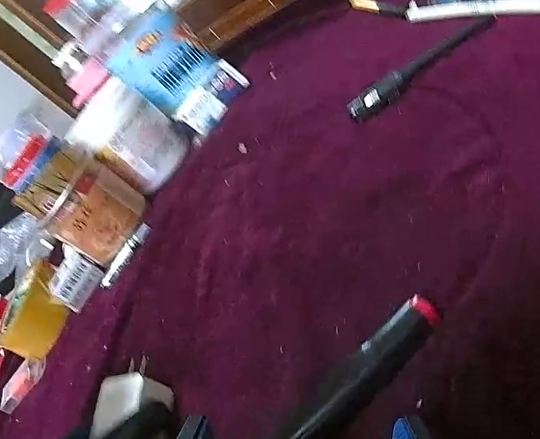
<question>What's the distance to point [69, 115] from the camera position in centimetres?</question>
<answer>156.0</answer>
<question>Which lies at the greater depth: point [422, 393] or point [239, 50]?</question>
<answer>point [239, 50]</answer>
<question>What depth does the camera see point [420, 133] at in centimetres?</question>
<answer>21.8</answer>
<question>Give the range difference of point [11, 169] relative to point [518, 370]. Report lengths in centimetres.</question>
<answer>20.6</answer>
